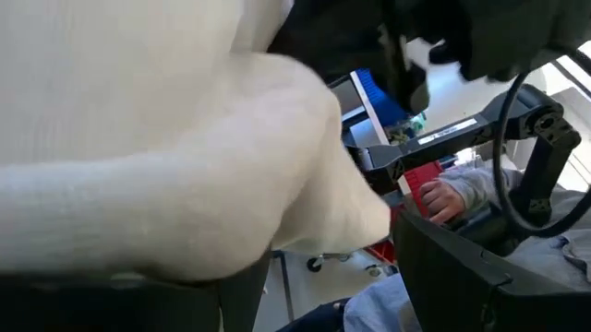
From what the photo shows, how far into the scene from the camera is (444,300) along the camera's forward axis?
0.072 meters

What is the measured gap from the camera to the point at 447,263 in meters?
0.070

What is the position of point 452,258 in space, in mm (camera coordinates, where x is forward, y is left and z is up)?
(68, -35, -21)

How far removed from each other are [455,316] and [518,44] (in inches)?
5.80

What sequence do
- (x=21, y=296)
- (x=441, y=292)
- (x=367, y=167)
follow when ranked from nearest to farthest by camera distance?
(x=21, y=296) → (x=441, y=292) → (x=367, y=167)

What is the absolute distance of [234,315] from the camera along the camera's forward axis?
0.066 meters

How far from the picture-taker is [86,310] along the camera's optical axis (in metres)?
0.036

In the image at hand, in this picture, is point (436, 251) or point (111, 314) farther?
point (436, 251)

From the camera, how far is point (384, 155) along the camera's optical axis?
0.476m

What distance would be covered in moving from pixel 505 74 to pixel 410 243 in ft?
0.426

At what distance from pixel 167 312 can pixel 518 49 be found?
0.620 ft

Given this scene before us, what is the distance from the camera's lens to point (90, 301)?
0.036 metres

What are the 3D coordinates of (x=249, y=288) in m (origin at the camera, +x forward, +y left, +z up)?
(0.076, 0.012, -0.030)

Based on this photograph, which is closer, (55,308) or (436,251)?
(55,308)

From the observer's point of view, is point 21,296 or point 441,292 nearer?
point 21,296

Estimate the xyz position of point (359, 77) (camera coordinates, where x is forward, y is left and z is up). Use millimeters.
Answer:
(2051, -423, 631)

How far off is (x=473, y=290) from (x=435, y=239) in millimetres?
17

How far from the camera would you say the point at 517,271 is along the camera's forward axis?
2.41 inches

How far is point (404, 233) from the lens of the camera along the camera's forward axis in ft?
0.306

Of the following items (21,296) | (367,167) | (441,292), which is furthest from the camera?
(367,167)

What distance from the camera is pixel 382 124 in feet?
6.583
